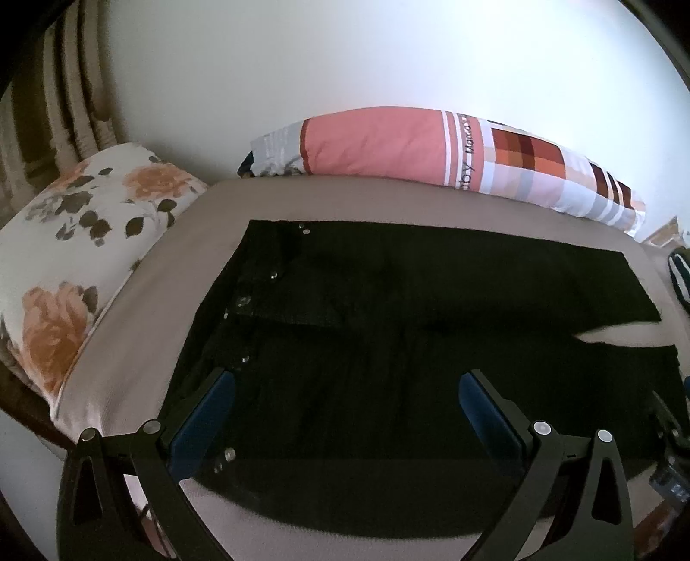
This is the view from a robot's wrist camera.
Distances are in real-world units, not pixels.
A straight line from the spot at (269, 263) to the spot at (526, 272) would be fourteen inches long.
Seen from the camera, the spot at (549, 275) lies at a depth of twelve inches.
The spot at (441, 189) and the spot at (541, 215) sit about nine inches from each other.
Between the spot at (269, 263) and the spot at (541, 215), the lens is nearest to the spot at (269, 263).
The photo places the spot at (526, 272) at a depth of twelve inches.
